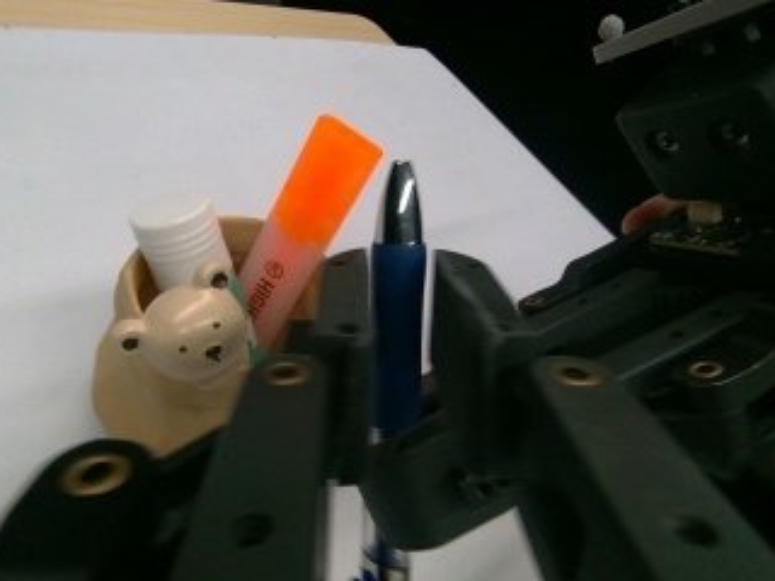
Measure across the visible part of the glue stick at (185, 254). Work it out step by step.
True size ~ 2.4 cm
Edges: (150, 266), (224, 242)
Size in the image = sqrt((224 - 150)**2 + (266 - 242)**2) = 78 px
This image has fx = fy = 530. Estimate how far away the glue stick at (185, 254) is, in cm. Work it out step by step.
Distance = focal length * true size / size in the image = 530 * 2.4 / 78 = 16.3 cm
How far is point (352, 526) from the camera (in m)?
0.222
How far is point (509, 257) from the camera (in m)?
0.391
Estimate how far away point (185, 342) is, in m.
0.136
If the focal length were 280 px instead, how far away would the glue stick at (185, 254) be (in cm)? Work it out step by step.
Distance = focal length * true size / size in the image = 280 * 2.4 / 78 = 8.6 cm
